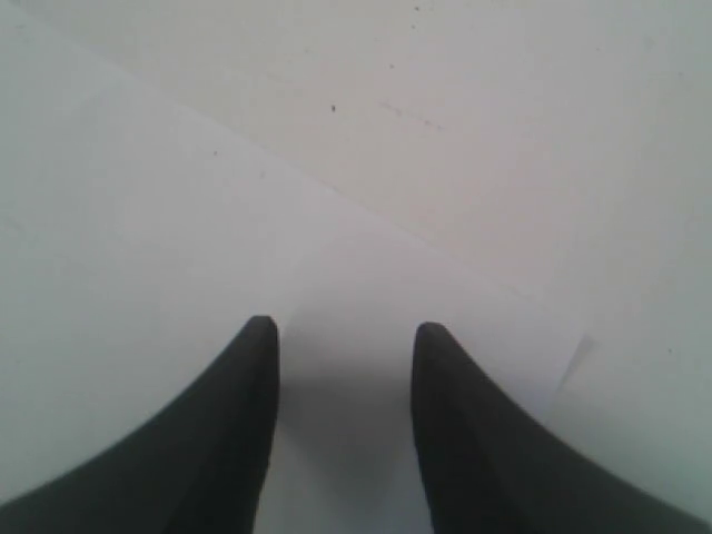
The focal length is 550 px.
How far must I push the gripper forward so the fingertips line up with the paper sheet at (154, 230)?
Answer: Looks like 3.7 cm.
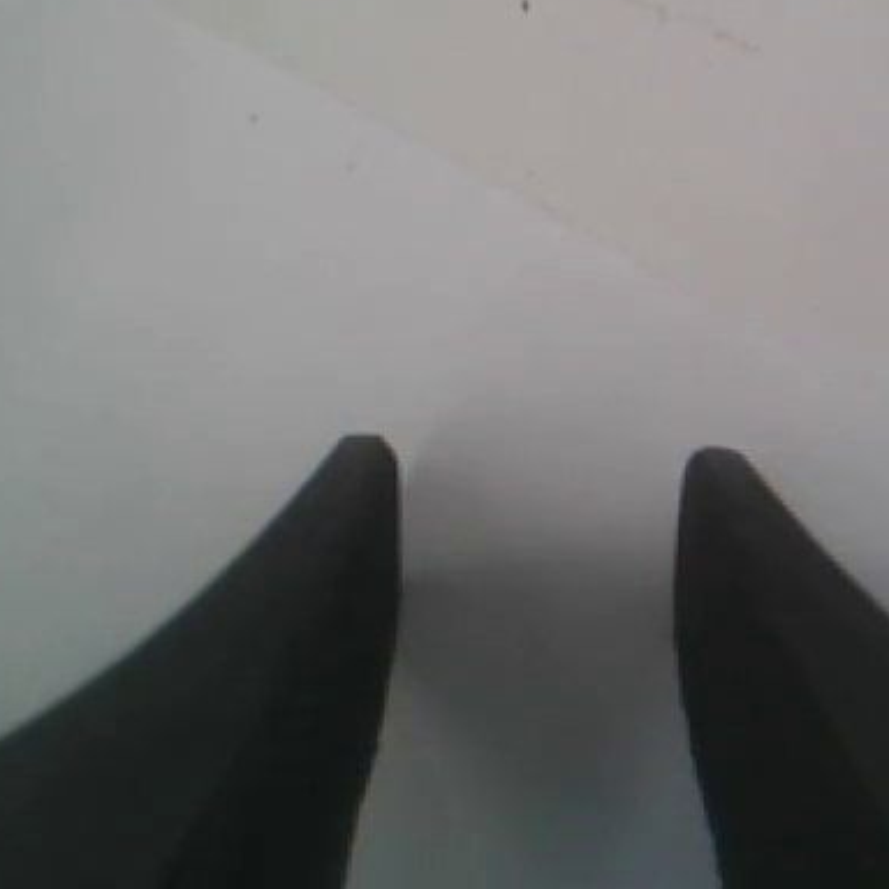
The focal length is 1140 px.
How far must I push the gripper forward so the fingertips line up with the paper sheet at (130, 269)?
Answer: Looks like 3.7 cm.
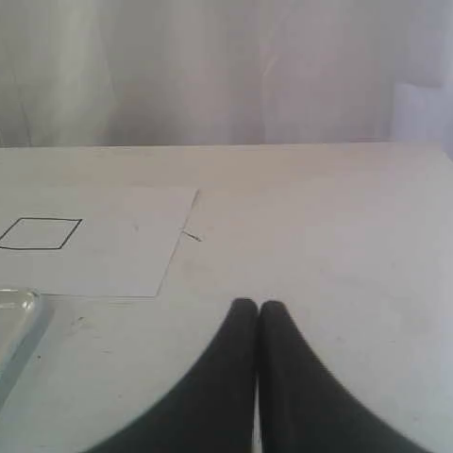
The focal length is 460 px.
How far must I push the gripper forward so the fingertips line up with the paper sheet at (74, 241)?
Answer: Looks like 36.7 cm.
